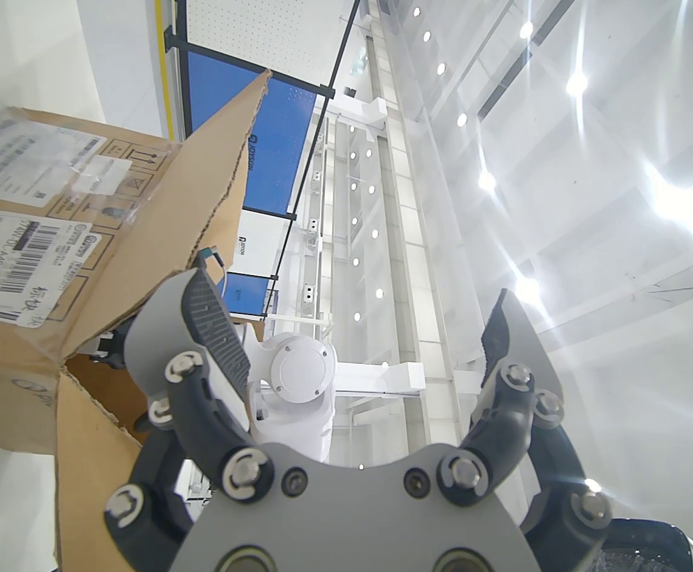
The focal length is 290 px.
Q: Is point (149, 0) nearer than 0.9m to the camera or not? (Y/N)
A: N
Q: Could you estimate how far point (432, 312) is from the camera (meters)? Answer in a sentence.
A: I'd estimate 6.05m.
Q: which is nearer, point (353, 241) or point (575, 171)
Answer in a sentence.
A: It looks like point (575, 171) is nearer.
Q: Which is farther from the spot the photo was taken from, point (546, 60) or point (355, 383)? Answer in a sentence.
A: My answer is point (355, 383).
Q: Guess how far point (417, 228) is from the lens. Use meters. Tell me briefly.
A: Approximately 6.67m.
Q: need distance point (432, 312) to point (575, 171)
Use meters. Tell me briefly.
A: roughly 3.42m
